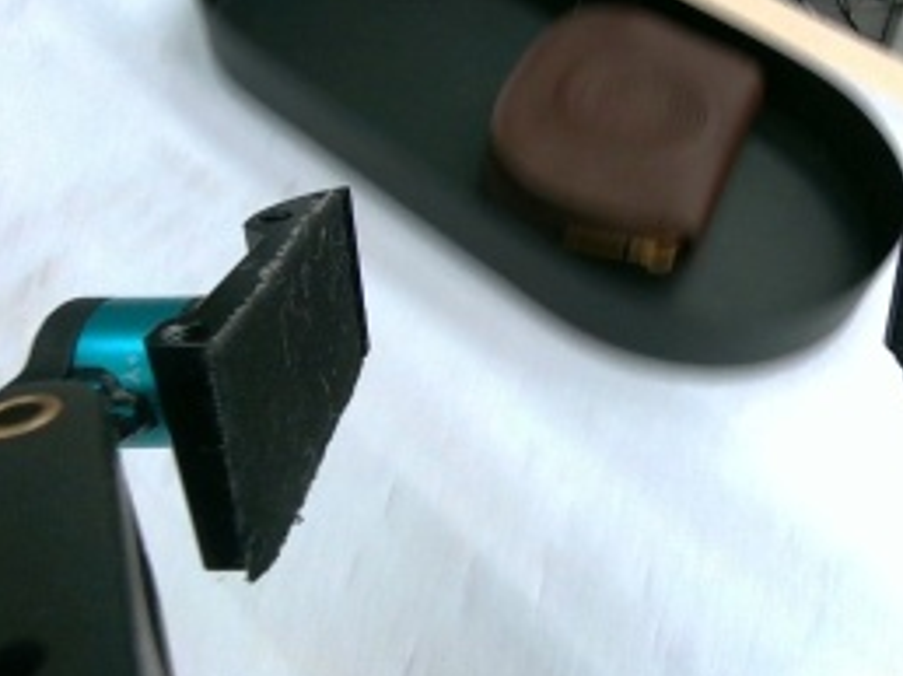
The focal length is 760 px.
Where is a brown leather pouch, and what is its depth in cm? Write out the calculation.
Pixel: (624, 106)
Edge pixels: (508, 83), (721, 181)
Apparent span = √((721 - 508)² + (181 - 83)²) = 234 px
Physical span ≈ 8.1 cm
Distance from the camera = focal length × physical span / apparent span = 760 × 8.1 / 234 = 26.3 cm
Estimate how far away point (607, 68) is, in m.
0.279
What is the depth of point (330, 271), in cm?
10.0
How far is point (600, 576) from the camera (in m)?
0.192
